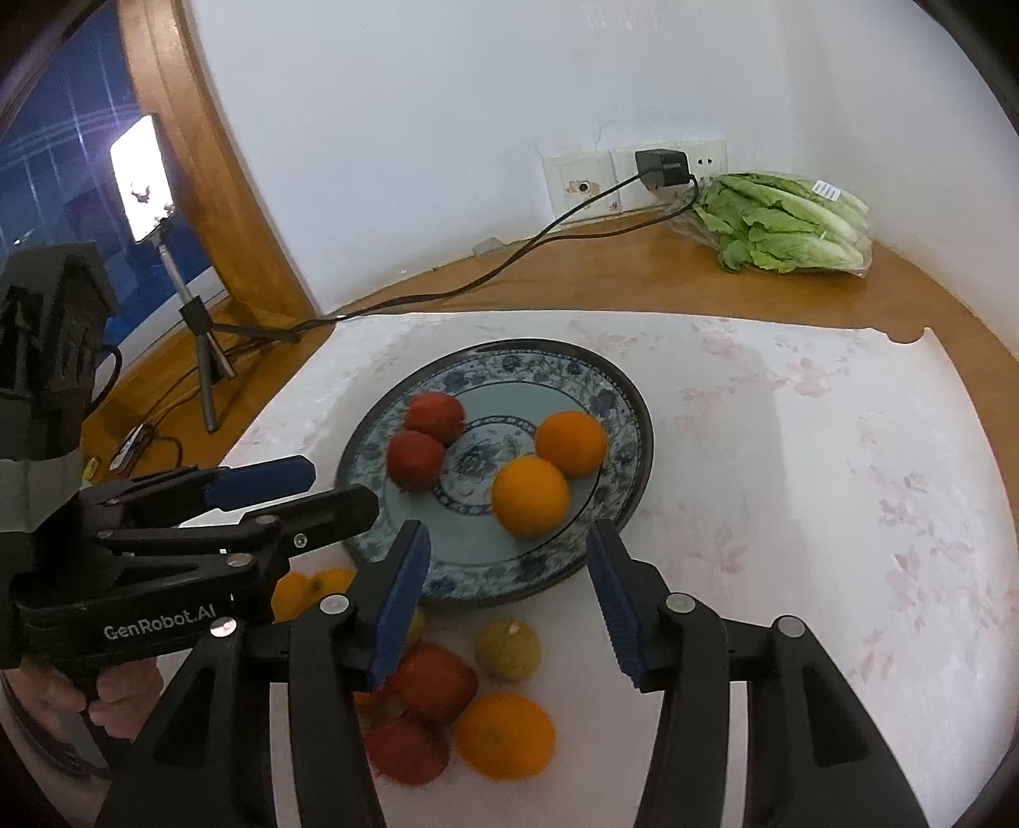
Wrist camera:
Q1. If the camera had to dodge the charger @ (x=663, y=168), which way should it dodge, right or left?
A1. left

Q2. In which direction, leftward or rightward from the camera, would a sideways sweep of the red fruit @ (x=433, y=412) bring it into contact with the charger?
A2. rightward

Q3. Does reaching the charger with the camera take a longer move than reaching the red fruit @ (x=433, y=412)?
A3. yes

